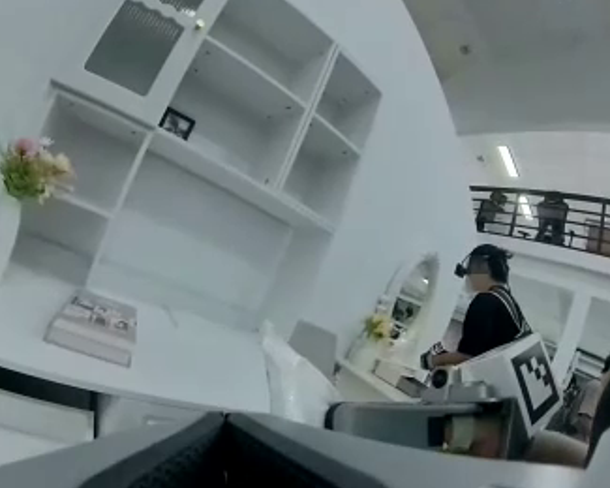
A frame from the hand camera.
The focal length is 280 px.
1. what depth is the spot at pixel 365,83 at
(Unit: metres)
1.17
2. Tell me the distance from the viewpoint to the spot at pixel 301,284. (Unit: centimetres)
113
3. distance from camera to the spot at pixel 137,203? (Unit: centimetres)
89
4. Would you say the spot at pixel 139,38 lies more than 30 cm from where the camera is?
yes
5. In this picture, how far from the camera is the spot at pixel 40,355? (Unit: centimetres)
30
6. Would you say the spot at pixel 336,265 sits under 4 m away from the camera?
yes
